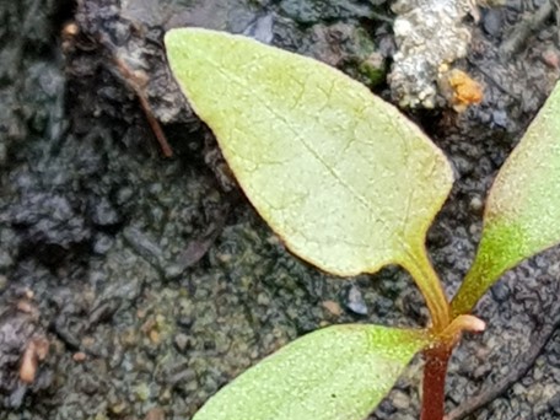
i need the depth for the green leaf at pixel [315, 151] 7.0 cm
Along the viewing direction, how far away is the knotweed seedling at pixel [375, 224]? 7.2 cm
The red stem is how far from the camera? 7.6 cm
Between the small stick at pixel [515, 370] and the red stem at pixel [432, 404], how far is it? 0.8 cm
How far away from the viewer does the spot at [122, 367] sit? 8.3 cm
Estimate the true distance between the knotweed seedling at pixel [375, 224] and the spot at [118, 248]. 1.9 cm
